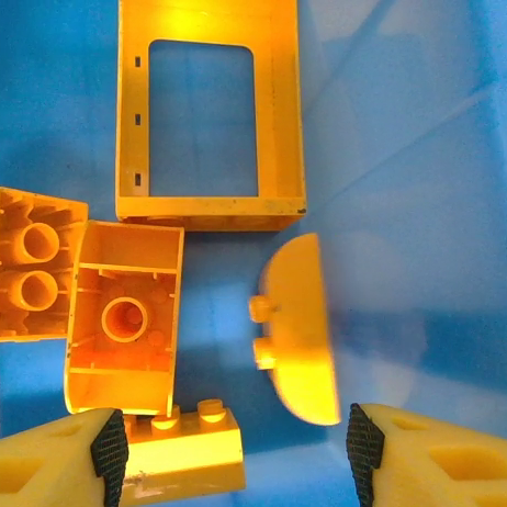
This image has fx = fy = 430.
Question: How far does the hand need to go straight ahead to be even with the blue bin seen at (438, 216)? Use meters. A rough figure will do. Just the number.
Answer: 0.02

Question: Which way is the blue bin from the fingertips, left or right, and how far? Use meters. A rough figure will do.
Answer: 0.05 right

